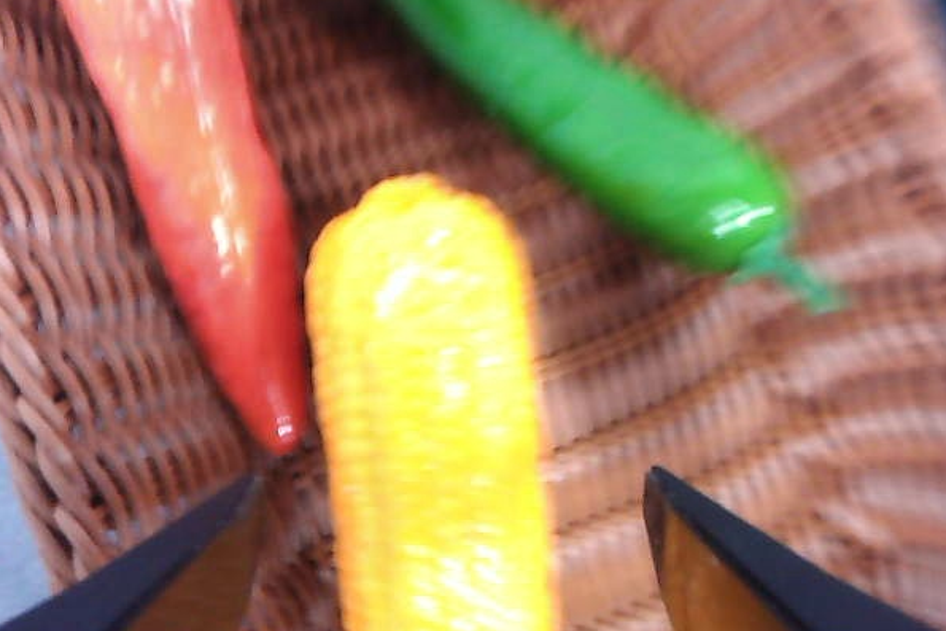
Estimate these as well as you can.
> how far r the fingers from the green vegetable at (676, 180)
Around 0.086 m.
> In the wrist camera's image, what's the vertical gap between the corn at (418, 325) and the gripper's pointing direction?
0.020 m up.
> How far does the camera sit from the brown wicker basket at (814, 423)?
Around 0.184 m.
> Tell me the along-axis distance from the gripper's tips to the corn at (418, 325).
Around 0.027 m.
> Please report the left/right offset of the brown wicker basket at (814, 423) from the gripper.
0.089 m to the right.
